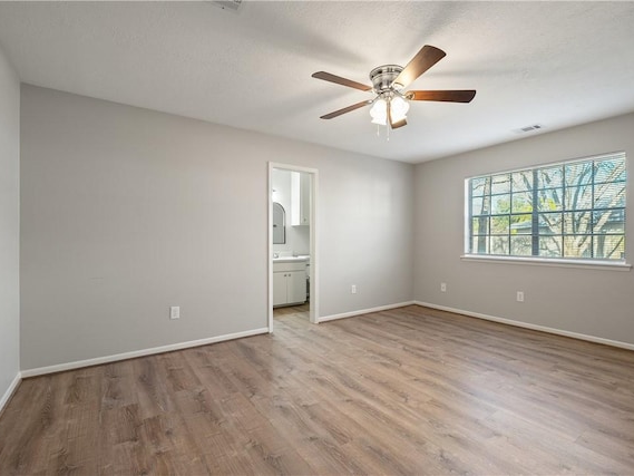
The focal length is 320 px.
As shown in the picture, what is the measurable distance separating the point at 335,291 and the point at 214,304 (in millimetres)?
1734

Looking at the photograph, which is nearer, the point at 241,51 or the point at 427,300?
the point at 241,51

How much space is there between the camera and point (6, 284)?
237 centimetres

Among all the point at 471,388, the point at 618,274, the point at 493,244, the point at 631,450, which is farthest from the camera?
the point at 493,244

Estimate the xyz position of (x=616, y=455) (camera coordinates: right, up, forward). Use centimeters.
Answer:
(162, -118, 169)

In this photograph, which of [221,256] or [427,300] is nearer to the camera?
[221,256]

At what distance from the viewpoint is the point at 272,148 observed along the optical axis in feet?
13.2

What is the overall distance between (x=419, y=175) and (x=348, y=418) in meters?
4.38

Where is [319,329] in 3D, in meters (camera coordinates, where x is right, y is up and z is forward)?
(0.03, -1.17, 4.13)

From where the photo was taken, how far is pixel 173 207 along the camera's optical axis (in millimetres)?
3375

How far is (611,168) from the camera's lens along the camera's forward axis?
345 cm

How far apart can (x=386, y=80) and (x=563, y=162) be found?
111 inches

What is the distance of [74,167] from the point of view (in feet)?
9.56

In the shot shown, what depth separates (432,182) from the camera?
5.27 metres

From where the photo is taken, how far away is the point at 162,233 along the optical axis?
3.32 m

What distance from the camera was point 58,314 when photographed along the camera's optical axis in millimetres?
2849

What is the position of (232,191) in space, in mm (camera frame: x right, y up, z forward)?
(-971, 539, 3745)

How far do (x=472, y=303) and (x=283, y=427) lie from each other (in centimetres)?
368

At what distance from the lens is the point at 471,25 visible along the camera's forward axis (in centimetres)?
190

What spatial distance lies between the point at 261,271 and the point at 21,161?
2.38 meters

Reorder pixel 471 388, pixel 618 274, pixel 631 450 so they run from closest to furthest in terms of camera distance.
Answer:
pixel 631 450
pixel 471 388
pixel 618 274

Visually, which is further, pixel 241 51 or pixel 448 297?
pixel 448 297

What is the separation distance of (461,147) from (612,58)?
90.3 inches
